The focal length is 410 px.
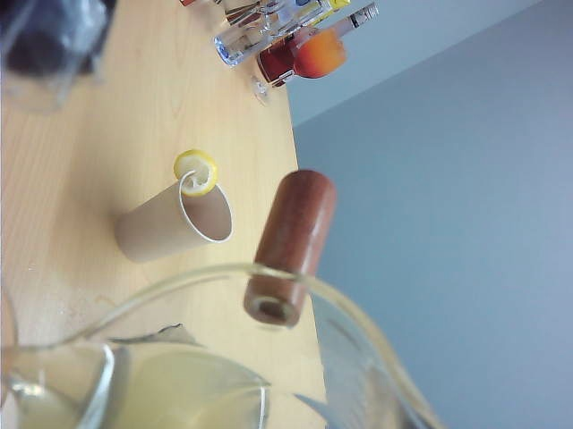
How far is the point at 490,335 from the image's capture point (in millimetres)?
1551

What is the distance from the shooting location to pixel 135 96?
0.503m

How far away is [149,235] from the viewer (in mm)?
373

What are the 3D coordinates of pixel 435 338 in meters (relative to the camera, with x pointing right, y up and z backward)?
(0.583, -0.508, -1.656)

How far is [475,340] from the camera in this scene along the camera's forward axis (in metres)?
1.573

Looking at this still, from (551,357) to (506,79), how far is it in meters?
1.306

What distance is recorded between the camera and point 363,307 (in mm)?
1886

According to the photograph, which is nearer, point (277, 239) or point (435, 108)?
point (277, 239)

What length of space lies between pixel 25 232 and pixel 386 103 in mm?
2315

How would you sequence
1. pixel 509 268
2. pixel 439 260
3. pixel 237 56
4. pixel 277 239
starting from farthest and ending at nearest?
1. pixel 439 260
2. pixel 509 268
3. pixel 237 56
4. pixel 277 239

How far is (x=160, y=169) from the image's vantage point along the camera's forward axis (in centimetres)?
49.3

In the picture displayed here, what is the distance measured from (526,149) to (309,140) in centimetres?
126.9

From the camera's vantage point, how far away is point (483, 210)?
1.770 m

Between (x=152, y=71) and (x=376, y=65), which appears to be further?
(x=376, y=65)

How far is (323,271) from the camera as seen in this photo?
2.108m

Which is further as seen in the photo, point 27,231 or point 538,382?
point 538,382

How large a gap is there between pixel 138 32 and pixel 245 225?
1.010ft

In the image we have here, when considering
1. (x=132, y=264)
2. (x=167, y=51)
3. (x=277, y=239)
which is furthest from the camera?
(x=167, y=51)

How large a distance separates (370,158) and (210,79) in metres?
1.668

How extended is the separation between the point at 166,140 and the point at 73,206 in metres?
0.186

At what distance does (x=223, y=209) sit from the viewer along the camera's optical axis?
0.413 m

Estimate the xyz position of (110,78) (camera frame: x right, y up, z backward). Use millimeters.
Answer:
(-210, 157, -475)

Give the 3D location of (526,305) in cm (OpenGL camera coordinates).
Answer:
(87.7, -34.4, -152.6)
